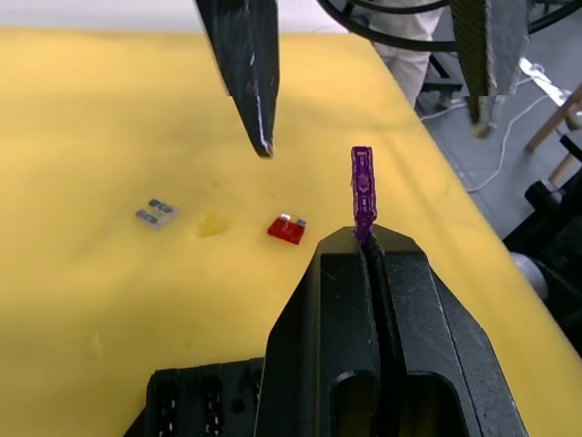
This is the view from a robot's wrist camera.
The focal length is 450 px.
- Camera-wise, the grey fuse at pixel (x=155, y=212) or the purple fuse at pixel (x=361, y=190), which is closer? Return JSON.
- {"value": "purple fuse"}
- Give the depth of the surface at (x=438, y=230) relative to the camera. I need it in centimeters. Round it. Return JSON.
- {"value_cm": 25}
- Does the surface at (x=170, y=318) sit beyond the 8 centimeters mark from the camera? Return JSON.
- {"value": true}
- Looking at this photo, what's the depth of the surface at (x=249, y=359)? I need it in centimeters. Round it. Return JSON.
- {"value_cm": 18}
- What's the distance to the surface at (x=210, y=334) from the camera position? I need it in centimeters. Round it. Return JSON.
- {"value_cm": 19}
